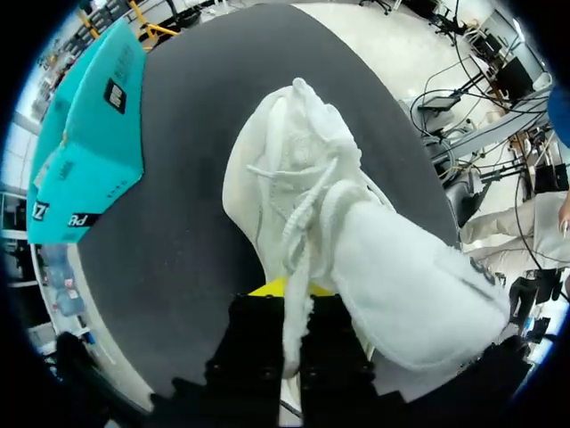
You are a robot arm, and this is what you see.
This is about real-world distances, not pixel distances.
As the crow flies, pixel 239,256 to pixel 186,261 is 7.3 centimeters.
As the crow flies, pixel 157,113 to pixel 386,113 is 37.0 centimeters.
As the crow flies, pixel 154,115 to pixel 315,91 is 26.5 centimeters.
Measured from the camera, pixel 154,115 is 22.5 centimeters away.
The z-distance from the camera to pixel 386,113 is 23.4 centimeters.
The range from the camera to pixel 239,256 is 21.1 centimeters.
The distance between the lens and pixel 157,113 is 22.5 centimeters.
